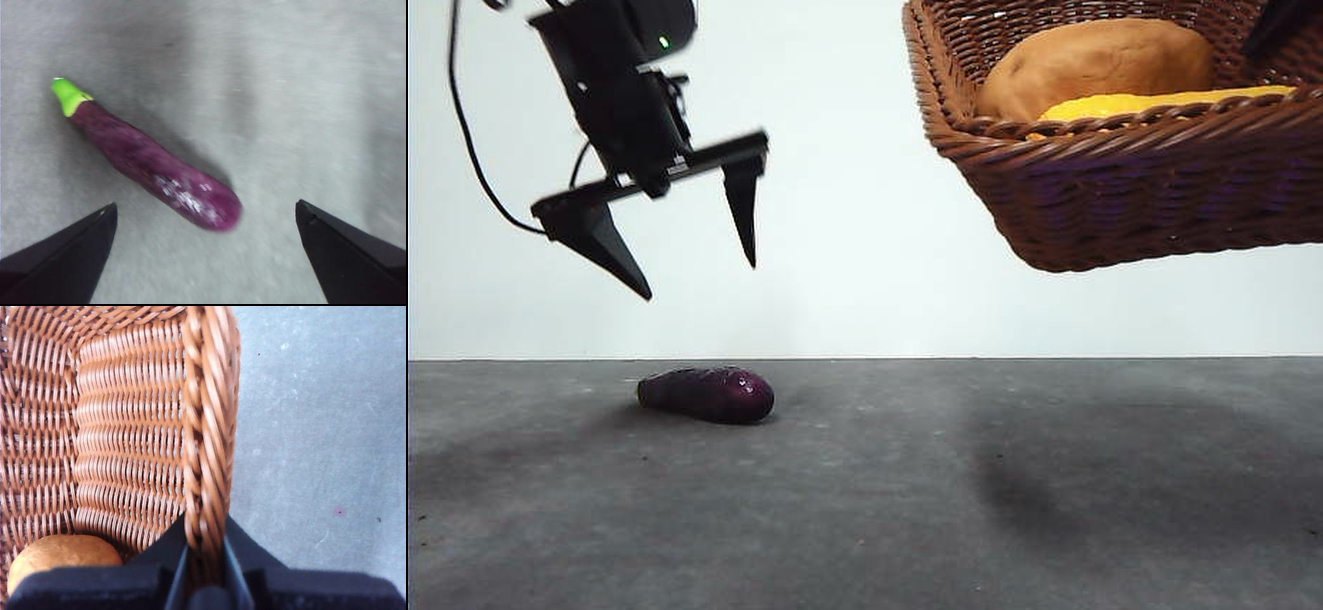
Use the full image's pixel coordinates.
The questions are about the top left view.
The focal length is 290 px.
tool tip to the eggplant seen at (153, 165) - 8.5 centimeters
